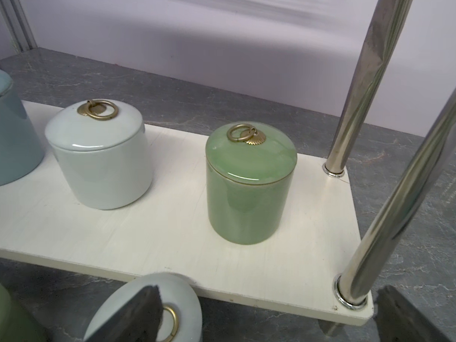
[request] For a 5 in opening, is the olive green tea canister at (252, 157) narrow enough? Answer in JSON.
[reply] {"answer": true}
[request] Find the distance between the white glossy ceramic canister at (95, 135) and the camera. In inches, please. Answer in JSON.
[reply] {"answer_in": 8.2}
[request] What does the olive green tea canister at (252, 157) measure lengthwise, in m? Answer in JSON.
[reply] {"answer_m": 0.108}
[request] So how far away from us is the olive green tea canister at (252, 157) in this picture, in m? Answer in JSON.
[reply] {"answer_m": 0.203}
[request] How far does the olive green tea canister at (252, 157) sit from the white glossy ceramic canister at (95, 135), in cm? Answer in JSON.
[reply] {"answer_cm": 13.3}
